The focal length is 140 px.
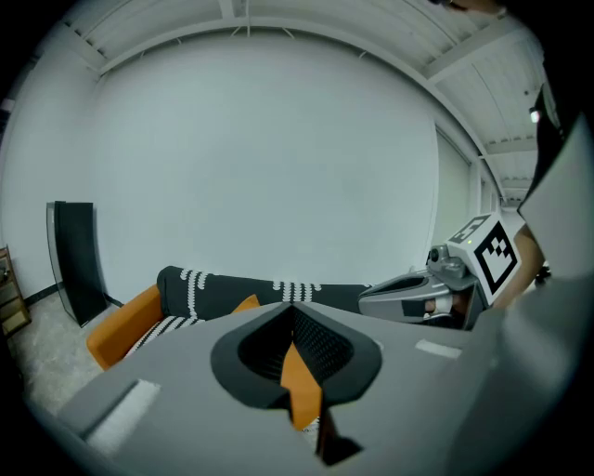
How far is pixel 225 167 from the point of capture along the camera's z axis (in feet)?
2.353

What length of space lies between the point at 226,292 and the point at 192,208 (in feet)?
1.765

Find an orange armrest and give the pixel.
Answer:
[120, 324]

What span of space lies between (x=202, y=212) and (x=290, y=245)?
1.845 feet

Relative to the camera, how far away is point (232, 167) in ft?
2.373

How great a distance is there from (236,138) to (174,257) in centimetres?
83.4

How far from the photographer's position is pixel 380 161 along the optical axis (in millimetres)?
849

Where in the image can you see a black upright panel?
(77, 256)

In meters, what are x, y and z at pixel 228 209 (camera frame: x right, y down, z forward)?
(-0.391, -0.160, 0.758)

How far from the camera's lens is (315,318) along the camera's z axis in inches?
3.28

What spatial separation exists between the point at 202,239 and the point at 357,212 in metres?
0.995

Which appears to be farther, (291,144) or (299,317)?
(291,144)

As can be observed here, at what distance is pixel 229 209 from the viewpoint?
758 millimetres

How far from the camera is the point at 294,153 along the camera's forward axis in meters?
0.763

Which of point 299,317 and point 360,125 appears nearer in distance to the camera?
point 299,317

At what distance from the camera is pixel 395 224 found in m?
0.944

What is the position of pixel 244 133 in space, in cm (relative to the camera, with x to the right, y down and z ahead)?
(-30.9, -62.1, 69.7)

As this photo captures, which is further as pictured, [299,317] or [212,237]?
[212,237]

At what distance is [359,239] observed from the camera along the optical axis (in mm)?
911
